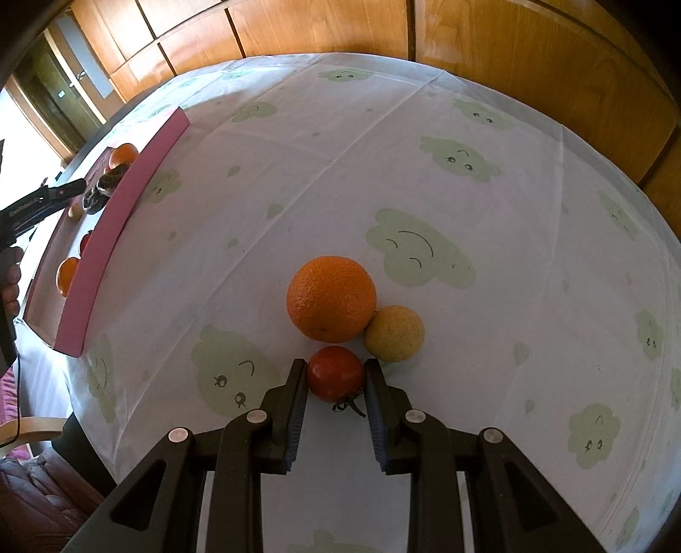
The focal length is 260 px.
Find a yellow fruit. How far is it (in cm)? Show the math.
Location: (396, 333)
Edges: (379, 358), (411, 310)
Apparent span = √((411 − 379)² + (358 − 310)²) = 58 px
True span ≈ 2.6 cm
Depth = focal length × true span / apparent span = 260 × 2.6 / 58 = 11.7 cm
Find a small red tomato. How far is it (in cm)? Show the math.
Location: (334, 369)
Edges: (314, 354), (354, 394)
Apparent span = √((354 − 314)² + (394 − 354)²) = 57 px
True span ≈ 2.5 cm
Depth = focal length × true span / apparent span = 260 × 2.5 / 57 = 11.4 cm
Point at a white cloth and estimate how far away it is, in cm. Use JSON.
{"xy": [542, 289], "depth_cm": 12.5}
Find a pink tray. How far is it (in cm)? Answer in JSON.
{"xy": [140, 175], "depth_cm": 19.0}
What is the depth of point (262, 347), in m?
0.13
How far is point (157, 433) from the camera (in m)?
0.12
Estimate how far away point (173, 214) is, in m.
0.18
